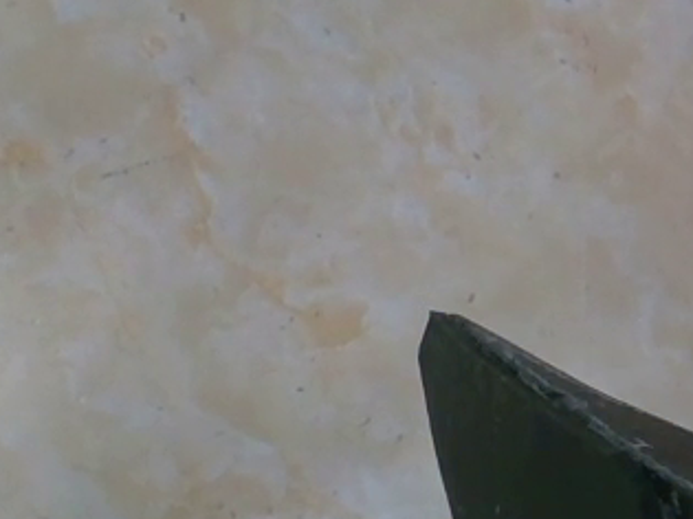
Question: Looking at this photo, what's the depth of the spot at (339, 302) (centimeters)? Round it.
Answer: ~31 cm

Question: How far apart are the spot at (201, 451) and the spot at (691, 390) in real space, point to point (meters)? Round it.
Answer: ~0.17 m

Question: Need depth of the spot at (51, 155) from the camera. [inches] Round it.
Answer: ~11 in

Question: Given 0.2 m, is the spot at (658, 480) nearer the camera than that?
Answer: yes

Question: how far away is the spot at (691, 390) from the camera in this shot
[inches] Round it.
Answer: ~14 in

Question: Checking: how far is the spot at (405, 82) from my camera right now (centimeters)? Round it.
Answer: ~33 cm

